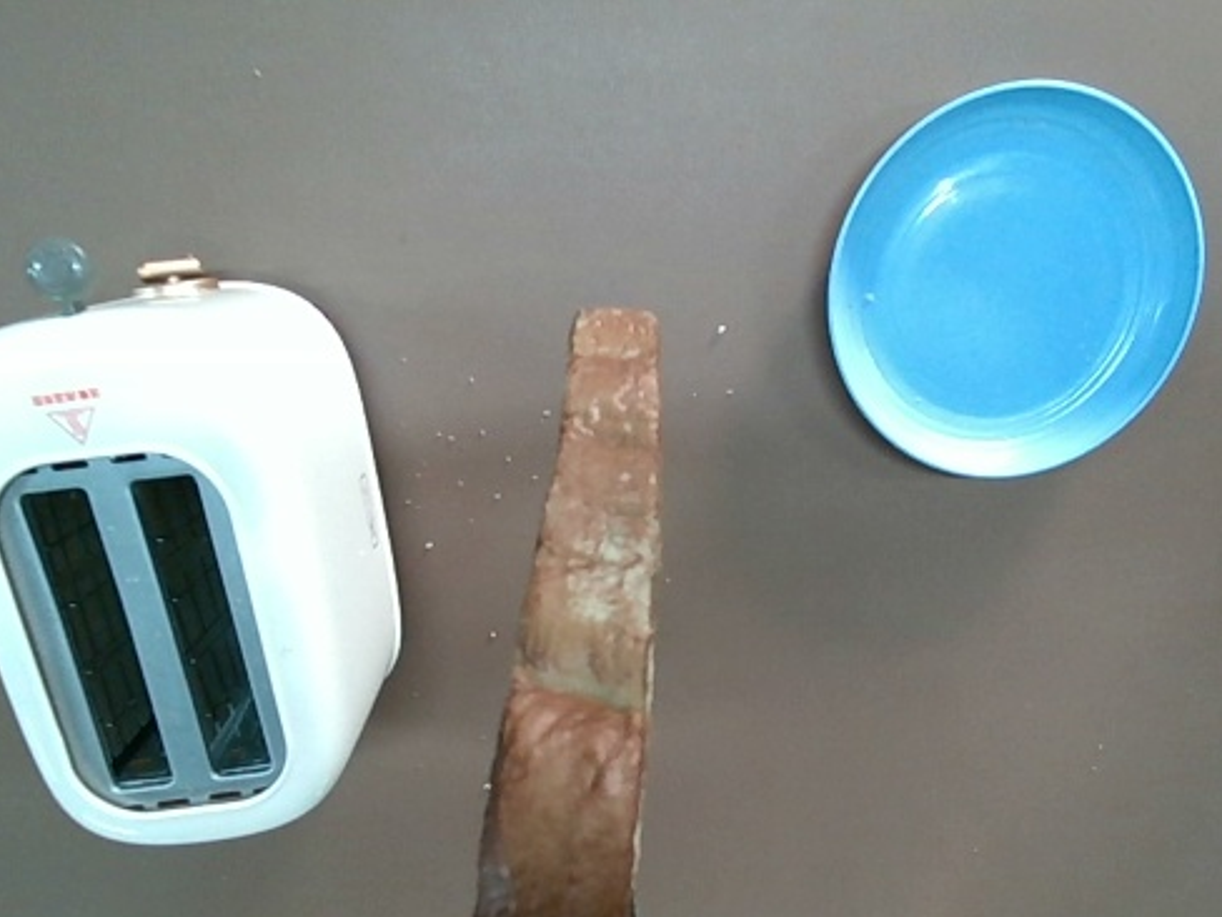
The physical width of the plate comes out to 7.7in.
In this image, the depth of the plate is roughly 20.1in.
